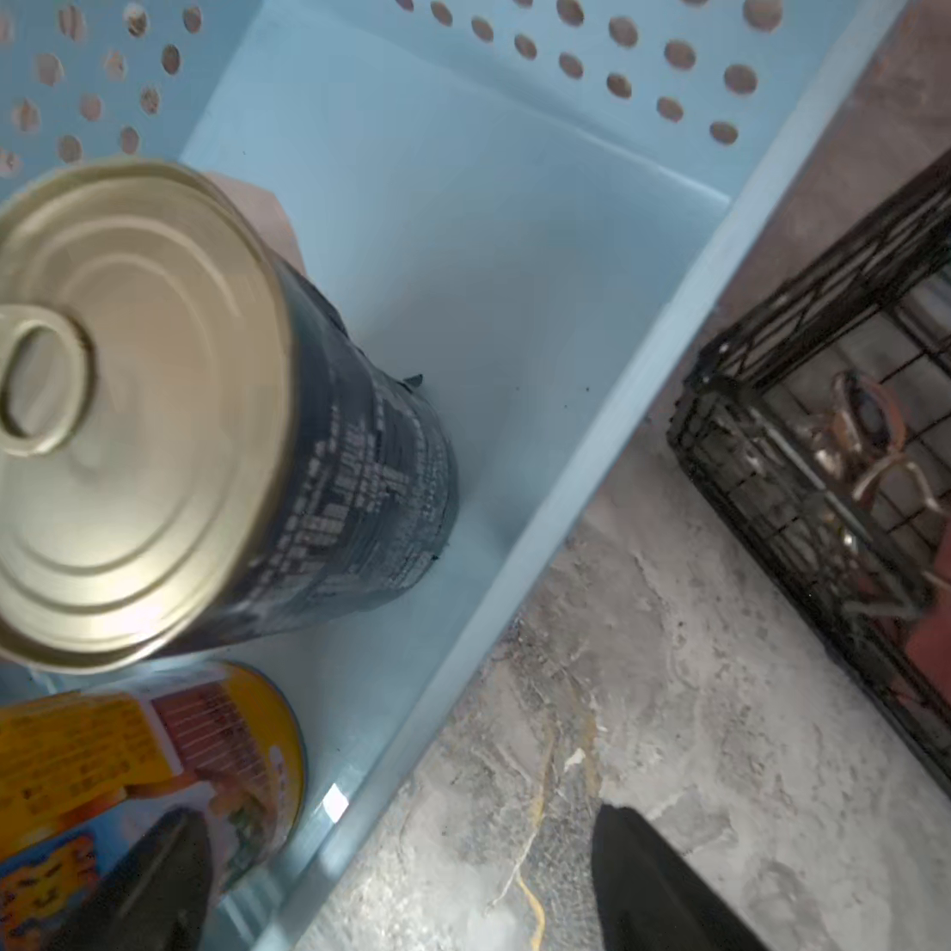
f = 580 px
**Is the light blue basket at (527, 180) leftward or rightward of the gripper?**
right

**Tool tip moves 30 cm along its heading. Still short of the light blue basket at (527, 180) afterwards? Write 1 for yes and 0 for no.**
0

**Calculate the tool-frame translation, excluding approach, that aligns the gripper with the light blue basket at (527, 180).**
3.7 cm right, 9.3 cm up

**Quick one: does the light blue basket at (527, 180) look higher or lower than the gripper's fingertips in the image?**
higher

